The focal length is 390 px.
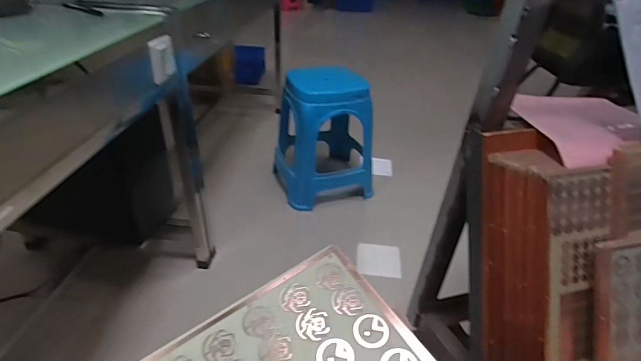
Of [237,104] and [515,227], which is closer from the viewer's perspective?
[515,227]

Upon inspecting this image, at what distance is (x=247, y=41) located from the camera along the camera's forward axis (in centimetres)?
251.6

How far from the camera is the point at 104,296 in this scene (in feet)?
3.543

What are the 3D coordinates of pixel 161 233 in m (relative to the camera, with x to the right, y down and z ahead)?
(-0.482, 0.162, 1.170)

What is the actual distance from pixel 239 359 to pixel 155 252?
0.941 metres

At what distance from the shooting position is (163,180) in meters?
1.140

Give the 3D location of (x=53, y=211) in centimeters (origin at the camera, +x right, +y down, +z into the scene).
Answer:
(-65.7, 7.6, 95.0)

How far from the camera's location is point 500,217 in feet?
1.869

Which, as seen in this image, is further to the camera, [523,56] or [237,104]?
[237,104]

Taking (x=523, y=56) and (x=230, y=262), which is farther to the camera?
(x=230, y=262)

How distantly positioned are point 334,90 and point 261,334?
1077 millimetres

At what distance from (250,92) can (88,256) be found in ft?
5.090

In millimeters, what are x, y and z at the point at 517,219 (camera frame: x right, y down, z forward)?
(278, 55, 544)

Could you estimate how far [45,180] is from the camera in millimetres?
556

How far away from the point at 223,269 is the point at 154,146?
447 mm

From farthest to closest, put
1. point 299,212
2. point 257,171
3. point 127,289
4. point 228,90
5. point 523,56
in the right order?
point 228,90 → point 257,171 → point 299,212 → point 127,289 → point 523,56

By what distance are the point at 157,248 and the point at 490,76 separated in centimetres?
102.5

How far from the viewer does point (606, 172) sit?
534 millimetres

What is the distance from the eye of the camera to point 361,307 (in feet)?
1.175

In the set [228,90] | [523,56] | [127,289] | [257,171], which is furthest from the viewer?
[228,90]

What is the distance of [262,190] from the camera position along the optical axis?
4.926 feet

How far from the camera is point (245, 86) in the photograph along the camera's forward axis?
8.350 feet

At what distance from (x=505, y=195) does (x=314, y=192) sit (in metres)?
0.927
